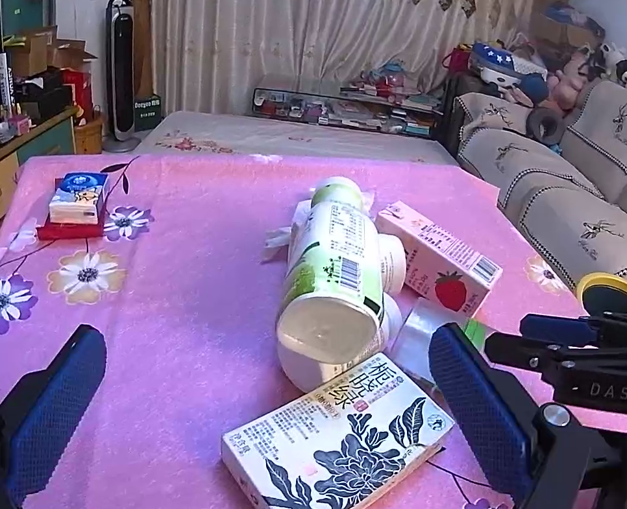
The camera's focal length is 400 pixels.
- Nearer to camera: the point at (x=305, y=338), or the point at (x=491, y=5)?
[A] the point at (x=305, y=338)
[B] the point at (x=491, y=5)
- A
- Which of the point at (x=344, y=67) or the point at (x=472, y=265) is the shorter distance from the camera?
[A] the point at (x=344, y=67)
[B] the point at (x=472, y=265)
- B
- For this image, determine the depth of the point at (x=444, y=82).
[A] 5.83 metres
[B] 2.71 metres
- B
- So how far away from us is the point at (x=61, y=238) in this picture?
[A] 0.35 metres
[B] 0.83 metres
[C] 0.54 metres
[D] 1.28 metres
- A
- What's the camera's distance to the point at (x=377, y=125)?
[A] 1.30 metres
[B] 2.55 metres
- B
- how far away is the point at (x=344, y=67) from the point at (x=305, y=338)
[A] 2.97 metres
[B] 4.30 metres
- A
